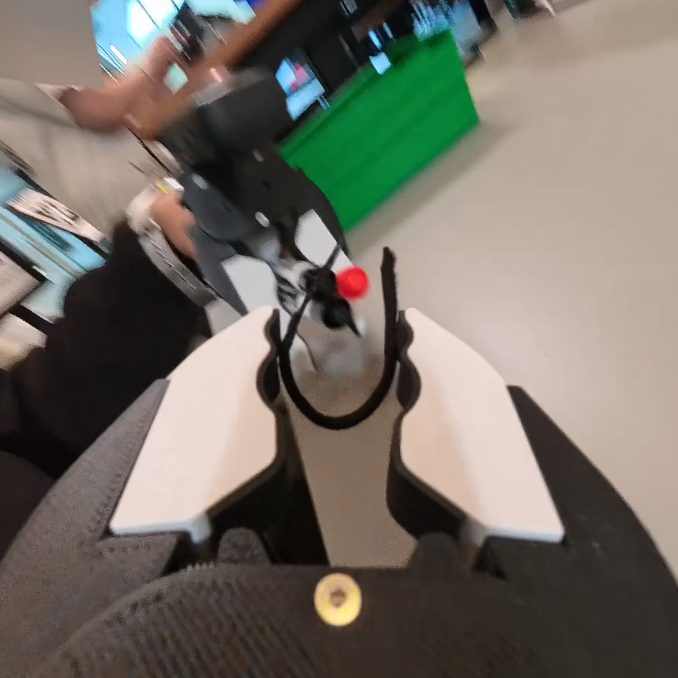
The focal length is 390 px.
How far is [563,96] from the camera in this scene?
1.186ft

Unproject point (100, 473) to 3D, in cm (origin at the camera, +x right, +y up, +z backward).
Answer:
(-4.4, -2.5, -7.1)

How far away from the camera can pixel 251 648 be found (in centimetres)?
4.7

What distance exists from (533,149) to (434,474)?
1.176 feet

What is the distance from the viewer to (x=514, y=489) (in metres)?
0.07

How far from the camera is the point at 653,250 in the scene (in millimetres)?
197

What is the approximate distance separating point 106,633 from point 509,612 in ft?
0.17

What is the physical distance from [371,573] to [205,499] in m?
0.03

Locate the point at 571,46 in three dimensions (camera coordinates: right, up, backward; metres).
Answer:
(0.260, 0.326, -0.423)

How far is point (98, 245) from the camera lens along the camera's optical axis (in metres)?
1.46

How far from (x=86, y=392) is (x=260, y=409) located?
0.33 metres

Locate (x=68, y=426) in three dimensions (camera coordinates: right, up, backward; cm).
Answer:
(-23.5, -7.6, -33.8)

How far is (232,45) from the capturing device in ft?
2.12

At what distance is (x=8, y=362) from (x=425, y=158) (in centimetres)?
109.1

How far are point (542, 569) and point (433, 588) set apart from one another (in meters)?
0.02

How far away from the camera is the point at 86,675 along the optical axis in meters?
0.04

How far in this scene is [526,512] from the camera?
0.217 feet

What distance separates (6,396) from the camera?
33.5cm
